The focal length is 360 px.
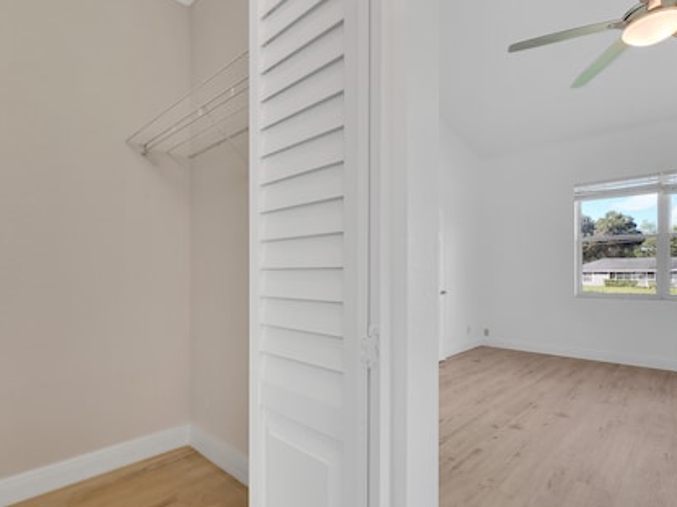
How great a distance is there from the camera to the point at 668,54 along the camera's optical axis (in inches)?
124

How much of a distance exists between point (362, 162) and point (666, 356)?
189 inches

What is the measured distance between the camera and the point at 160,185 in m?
2.16

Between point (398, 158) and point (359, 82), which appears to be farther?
point (398, 158)

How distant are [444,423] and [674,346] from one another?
3.09m

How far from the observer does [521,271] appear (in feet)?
16.0

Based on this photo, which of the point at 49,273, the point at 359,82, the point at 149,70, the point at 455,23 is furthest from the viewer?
the point at 455,23

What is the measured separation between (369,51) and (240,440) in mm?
1817

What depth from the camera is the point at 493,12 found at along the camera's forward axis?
290 centimetres

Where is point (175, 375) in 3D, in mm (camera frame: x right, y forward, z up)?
(-991, 2130, -755)

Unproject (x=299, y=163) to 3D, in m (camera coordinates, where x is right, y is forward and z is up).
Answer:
(-0.10, 0.96, 0.23)

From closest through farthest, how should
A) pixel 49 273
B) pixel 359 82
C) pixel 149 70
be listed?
pixel 359 82 < pixel 49 273 < pixel 149 70

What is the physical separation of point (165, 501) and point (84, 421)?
0.62 m

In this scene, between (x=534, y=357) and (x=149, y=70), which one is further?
(x=534, y=357)

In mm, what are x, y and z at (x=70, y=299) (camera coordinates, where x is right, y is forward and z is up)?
(-1377, 1830, -247)

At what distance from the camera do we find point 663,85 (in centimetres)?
349

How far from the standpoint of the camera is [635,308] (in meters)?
4.09

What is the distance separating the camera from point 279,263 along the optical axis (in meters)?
1.01

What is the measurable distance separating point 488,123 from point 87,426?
4.75m

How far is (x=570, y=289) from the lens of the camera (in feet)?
14.8

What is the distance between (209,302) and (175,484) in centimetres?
95

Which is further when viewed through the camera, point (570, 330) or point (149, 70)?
point (570, 330)

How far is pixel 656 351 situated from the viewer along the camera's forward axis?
391cm
